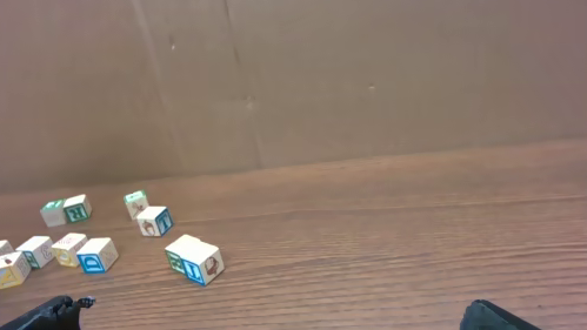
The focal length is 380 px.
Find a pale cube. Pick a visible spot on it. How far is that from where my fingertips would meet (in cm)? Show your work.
Where the fingertips would meet: pixel (279, 318), depth ~ 9.5 cm
Pale cube: pixel (37, 248), depth ~ 48.5 cm
Forward = object depth - fingertip depth = 48.5 - 9.5 = 39.0 cm
Right of the fingertips ~ -31.1 cm
Down from the fingertips ~ 5.5 cm
Distance = sqrt(forward**2 + right**2 + down**2) = sqrt(39.0**2 + (-31.1)**2 + 5.5**2) = 50.2 cm
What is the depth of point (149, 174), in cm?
71.4
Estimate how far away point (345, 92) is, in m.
0.58
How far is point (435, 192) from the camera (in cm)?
48.5
